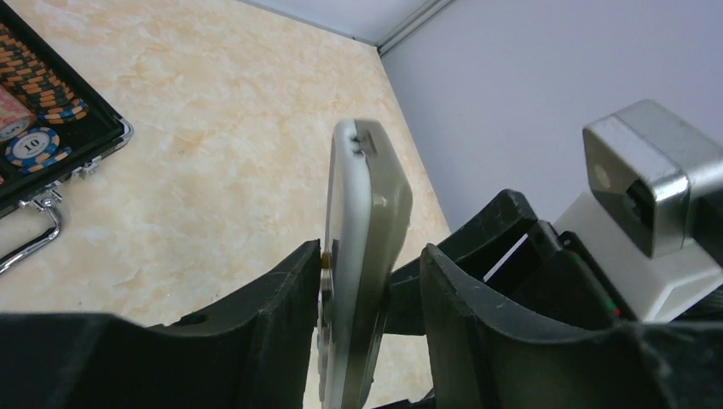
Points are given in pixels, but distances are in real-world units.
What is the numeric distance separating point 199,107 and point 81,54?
0.415 ft

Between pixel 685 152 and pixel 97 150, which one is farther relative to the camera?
pixel 97 150

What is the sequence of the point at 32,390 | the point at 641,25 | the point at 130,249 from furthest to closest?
the point at 641,25, the point at 130,249, the point at 32,390

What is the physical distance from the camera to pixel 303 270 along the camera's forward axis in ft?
0.376

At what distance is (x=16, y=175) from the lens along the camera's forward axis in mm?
289

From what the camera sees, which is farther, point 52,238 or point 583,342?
point 52,238

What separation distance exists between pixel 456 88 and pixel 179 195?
2.188 ft

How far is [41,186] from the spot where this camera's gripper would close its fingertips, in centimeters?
30.0

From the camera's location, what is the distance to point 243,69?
550 mm

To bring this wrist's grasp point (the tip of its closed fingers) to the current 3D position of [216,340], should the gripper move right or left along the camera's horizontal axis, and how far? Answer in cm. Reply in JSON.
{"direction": "left", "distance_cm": 2.1}

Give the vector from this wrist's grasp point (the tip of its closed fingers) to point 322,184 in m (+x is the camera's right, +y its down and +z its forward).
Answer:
(-0.072, -0.051, 0.441)

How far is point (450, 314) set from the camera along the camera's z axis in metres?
0.089

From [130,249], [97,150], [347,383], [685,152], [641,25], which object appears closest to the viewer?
[685,152]

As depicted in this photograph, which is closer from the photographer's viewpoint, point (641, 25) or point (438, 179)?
point (641, 25)

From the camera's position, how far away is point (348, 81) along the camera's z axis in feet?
2.472

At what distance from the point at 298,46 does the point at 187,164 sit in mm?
349

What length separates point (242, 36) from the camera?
0.574m

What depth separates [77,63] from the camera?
1.248 feet

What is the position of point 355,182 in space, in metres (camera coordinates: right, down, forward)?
(-0.004, -0.006, 0.105)

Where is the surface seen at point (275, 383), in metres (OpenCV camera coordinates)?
(-0.020, 0.040, 0.081)

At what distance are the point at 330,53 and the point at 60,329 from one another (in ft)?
2.541

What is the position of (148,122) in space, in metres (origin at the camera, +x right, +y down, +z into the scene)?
(-0.248, -0.093, 0.415)

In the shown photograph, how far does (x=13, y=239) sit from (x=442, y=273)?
1.189 feet

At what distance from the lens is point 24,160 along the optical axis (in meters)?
0.298

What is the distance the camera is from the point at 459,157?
2.885 feet

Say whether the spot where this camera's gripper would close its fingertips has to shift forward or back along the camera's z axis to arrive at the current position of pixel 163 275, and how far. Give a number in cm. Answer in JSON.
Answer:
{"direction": "forward", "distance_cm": 22.1}

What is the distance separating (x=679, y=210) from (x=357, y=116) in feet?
2.150
